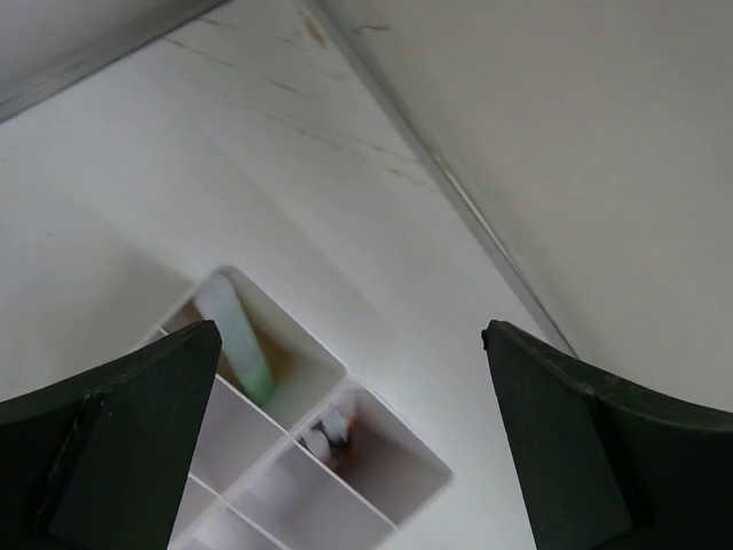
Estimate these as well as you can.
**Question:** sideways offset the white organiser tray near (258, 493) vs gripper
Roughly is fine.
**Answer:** 0.08 m to the left

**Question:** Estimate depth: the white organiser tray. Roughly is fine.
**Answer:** Roughly 0.35 m

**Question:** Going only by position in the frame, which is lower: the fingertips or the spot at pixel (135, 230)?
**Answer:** The fingertips

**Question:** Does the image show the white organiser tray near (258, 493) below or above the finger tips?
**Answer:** Below

